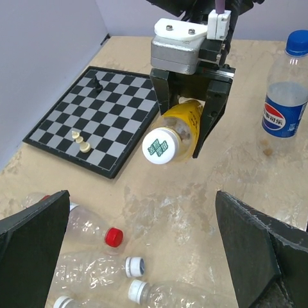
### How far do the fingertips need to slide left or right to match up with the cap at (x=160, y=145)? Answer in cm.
1.3 centimeters right to line up with the cap at (x=160, y=145).

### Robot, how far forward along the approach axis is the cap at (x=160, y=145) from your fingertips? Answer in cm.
Roughly 6.5 centimeters.

